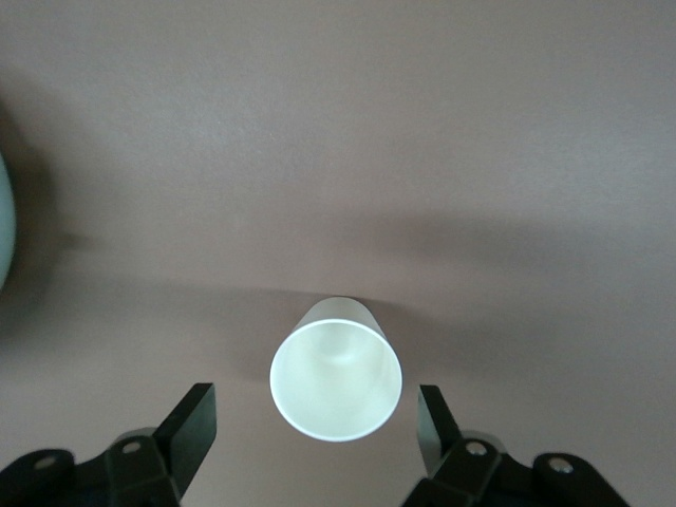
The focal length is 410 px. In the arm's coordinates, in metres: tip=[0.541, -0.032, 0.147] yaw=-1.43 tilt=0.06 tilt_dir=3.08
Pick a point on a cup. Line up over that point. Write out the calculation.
Cup: at (336, 370)
Where the gripper would land: (330, 309)
Error right in the picture ≈ 0.004 m
Error up in the picture ≈ -0.043 m
Picture right, in the arm's axes = (cos(yaw), sin(yaw)) = (cos(-1.43), sin(-1.43)) = (0.140, -0.990)
Picture up, in the arm's axes = (-sin(yaw), cos(yaw)) = (0.990, 0.140)
Move = error right × picture right + error up × picture up = 0.004 × (0.140, -0.990) + (-0.043) × (0.990, 0.140) = (-0.042, -0.010) m
New position = tip + move = (0.541, -0.032) + (-0.042, -0.010) = (0.499, -0.042) m
Length of the move = √((-0.042)² + (-0.010)²) = 0.043 m
Lined up to begin with (within 0.02 m)? 0.043 ≥ 0.02, so no
